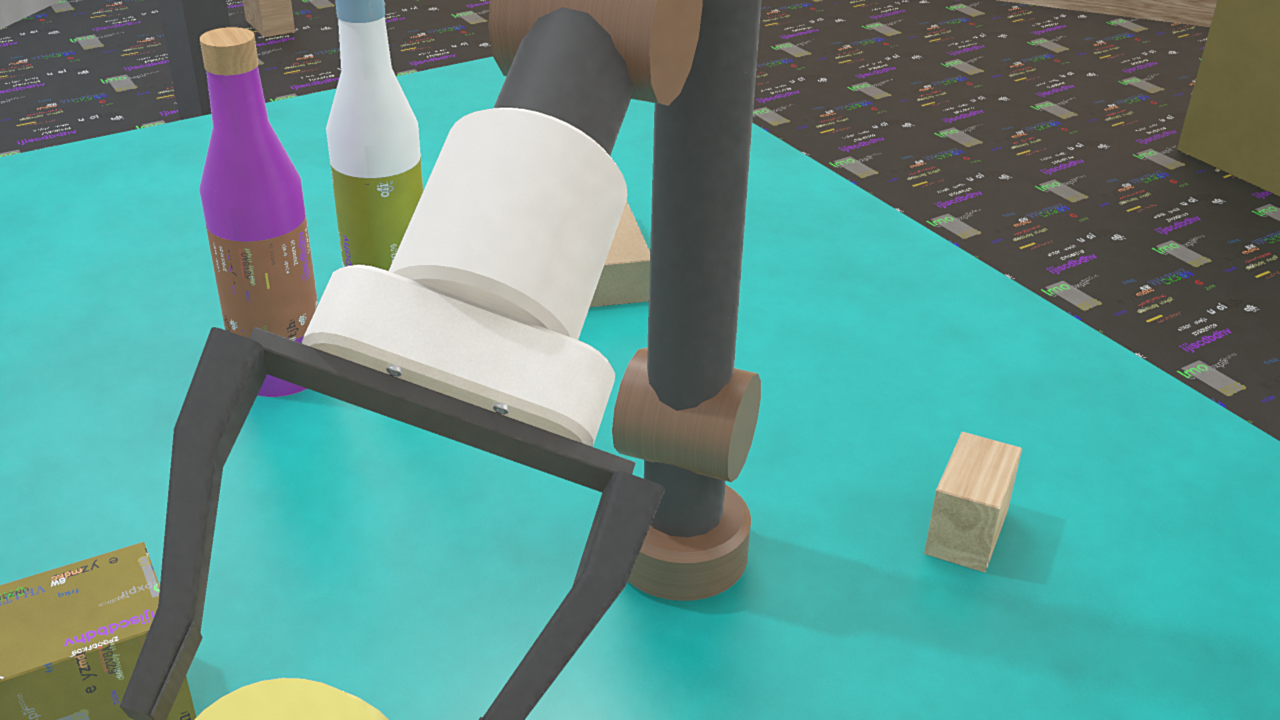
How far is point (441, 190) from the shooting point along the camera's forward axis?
0.421m

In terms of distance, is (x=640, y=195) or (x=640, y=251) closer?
(x=640, y=251)

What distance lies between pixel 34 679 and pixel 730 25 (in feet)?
1.339

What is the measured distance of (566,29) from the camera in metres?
0.457

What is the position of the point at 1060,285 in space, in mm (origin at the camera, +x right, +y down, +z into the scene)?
(756, -134, 2383)

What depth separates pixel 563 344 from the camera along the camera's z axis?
1.341 feet

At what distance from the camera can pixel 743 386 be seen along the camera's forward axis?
2.158ft

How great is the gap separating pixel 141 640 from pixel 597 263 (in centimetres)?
30.4

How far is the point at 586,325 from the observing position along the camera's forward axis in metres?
0.938

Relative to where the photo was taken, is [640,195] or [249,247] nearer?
[249,247]

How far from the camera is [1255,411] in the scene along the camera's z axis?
2.075 m

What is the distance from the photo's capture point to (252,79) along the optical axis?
761 millimetres

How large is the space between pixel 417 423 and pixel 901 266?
664mm

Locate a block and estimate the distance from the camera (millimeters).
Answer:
[972, 501], 715 millimeters

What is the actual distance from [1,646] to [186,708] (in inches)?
3.46

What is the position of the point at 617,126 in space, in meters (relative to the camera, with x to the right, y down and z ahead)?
(-0.008, -0.081, 0.462)

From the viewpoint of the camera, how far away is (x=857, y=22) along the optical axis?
11.436 feet

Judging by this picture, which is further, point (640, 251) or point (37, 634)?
point (640, 251)
